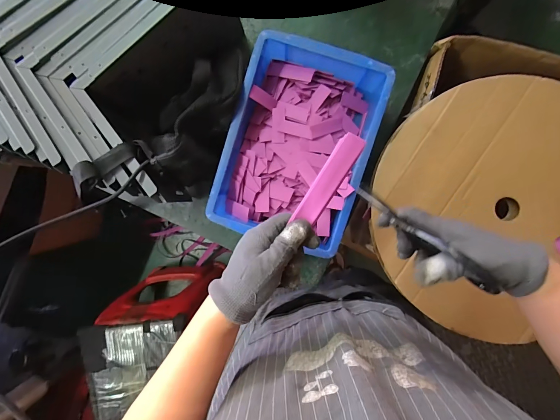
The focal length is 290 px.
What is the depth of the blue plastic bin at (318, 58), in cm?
47.3
